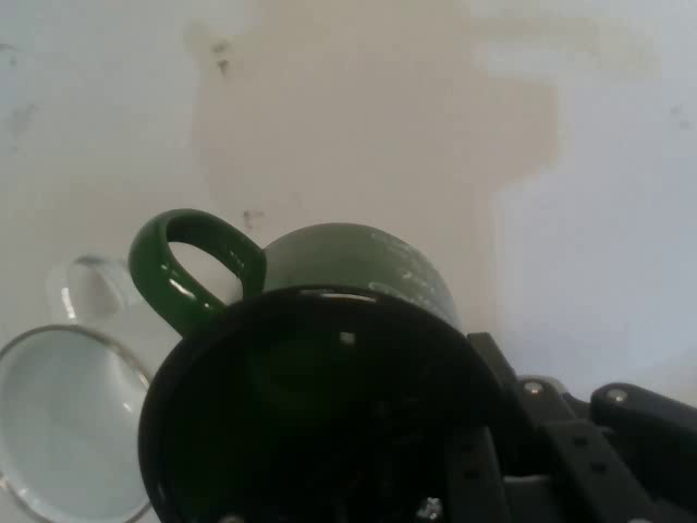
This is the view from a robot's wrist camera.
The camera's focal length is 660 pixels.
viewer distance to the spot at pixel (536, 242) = 28 centimetres.
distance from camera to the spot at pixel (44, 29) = 33 centimetres.
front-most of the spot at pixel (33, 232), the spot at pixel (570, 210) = The spot at pixel (570, 210).
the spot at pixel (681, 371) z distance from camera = 27 centimetres.
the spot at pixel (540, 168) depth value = 27 centimetres.
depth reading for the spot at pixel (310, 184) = 30 centimetres.
